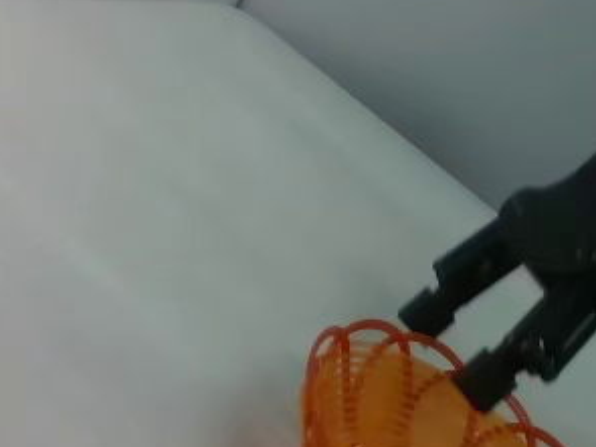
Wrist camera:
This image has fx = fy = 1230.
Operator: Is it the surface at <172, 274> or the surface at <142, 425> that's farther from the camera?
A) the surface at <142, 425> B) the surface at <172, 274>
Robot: B)
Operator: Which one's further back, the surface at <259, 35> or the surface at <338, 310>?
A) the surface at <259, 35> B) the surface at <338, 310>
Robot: A)
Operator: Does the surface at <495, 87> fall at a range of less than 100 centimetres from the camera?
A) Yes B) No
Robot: A)
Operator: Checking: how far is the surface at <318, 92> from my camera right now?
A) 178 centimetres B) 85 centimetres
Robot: B)
